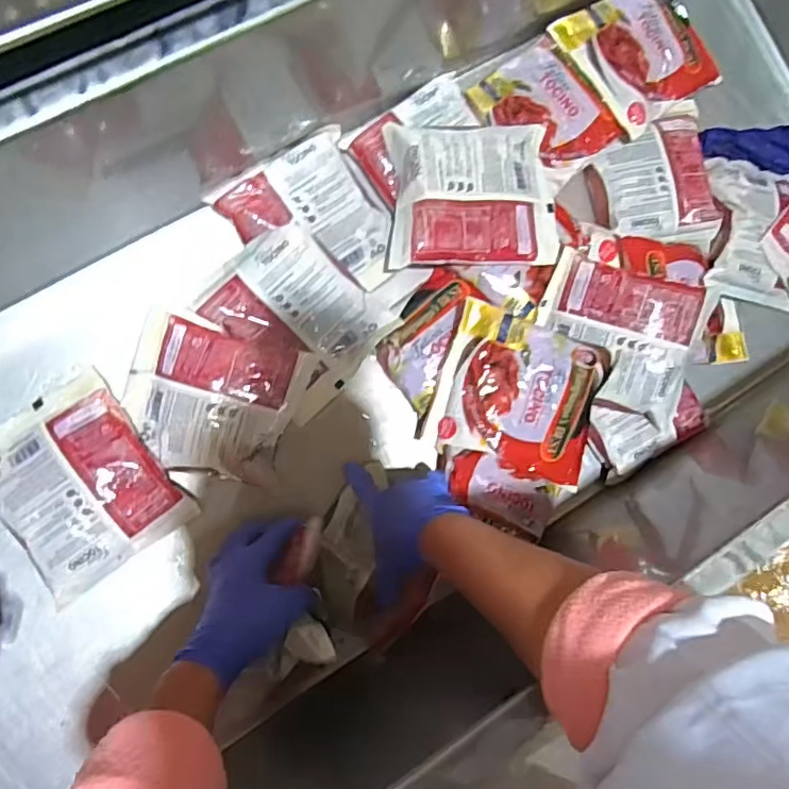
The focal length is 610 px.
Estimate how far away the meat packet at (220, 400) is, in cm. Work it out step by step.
Endpoints: (130, 368), (288, 416)
Real span ~ 15.7 cm
Span in the image = sqrt((288 - 130)**2 + (416 - 368)**2) = 165 px
Distance from the camera = focal length * real span / span in the image = 610 * 15.7 / 165 = 58.0 cm
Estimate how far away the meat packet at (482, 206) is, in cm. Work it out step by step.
Endpoints: (388, 242), (560, 242)
Real span ~ 17.2 cm
Span in the image = 560 - 388 = 172 px
Distance from the camera = focal length * real span / span in the image = 610 * 17.2 / 172 = 61.0 cm
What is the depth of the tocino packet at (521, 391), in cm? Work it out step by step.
Endpoints: (442, 370), (589, 420)
Real span ~ 15.3 cm
Span in the image = sqrt((589 - 442)**2 + (420 - 370)**2) = 155 px
Distance from the camera = focal length * real span / span in the image = 610 * 15.3 / 155 = 60.2 cm
